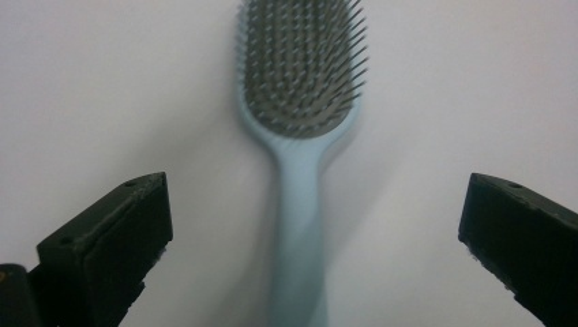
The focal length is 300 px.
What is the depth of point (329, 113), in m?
0.164
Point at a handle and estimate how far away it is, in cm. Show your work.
Position in the image: (297, 290)
Edge pixels: (276, 239), (322, 239)
Span in pixels = 322 - 276 = 46 px
Real span ≈ 2.5 cm
Distance = focal length * real span / span in pixels = 300 * 2.5 / 46 = 16.3 cm
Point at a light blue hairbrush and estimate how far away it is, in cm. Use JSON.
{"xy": [301, 59], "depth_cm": 16.1}
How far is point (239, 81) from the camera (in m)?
0.176
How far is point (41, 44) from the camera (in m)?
0.192
